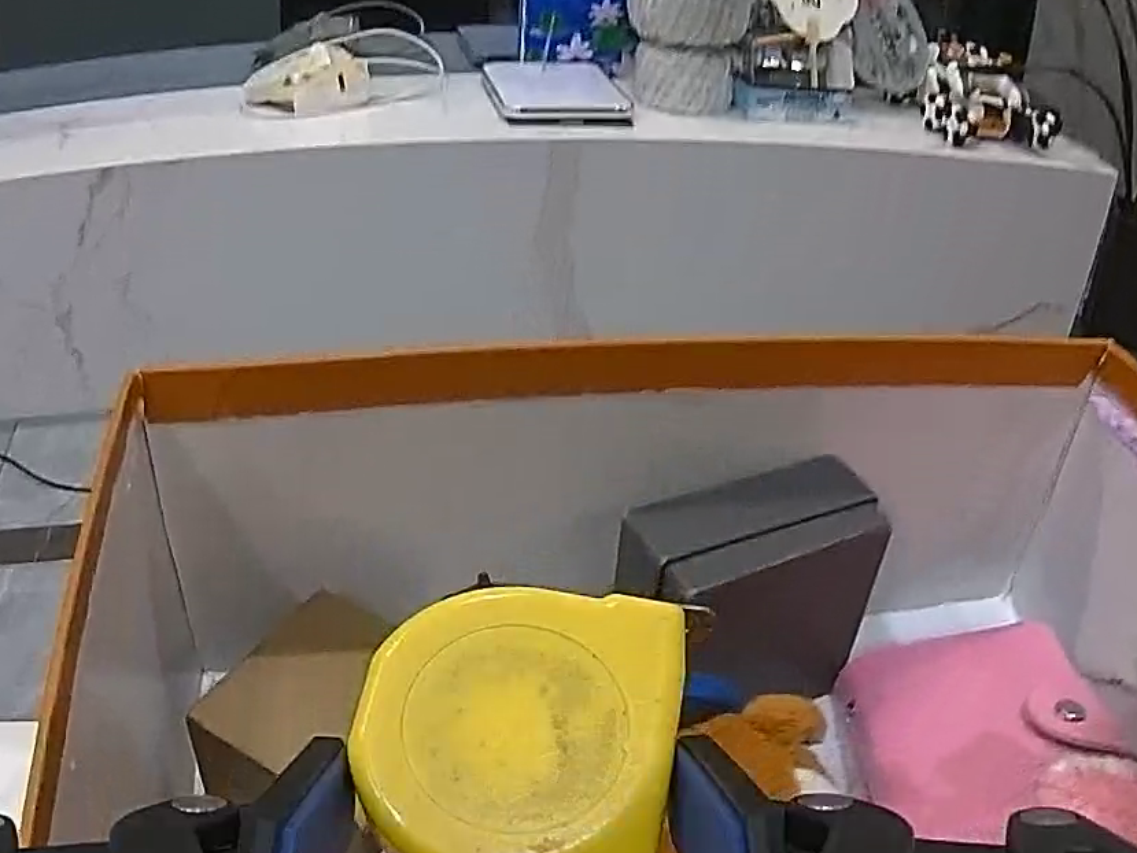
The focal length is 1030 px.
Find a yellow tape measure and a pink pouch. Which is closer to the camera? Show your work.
Yellow tape measure: pixel (516, 735), depth ≈ 14.2 cm
Pink pouch: pixel (985, 724), depth ≈ 26.5 cm
Compare the depths: 14.2 < 26.5
Answer: yellow tape measure
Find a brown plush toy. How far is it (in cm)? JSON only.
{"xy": [771, 730], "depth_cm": 21.0}
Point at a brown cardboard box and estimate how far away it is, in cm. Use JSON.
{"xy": [283, 694], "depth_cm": 25.3}
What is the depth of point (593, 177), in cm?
106.3
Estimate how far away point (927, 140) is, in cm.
113.8
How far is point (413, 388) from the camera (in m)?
0.258
